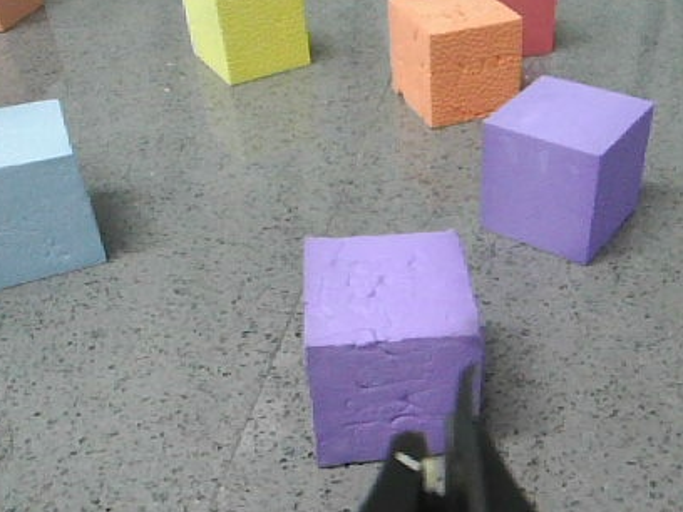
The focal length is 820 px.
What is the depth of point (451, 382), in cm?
27.9
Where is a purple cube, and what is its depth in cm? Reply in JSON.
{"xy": [568, 143], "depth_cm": 36.0}
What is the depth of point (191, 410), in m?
0.320
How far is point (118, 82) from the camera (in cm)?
55.2
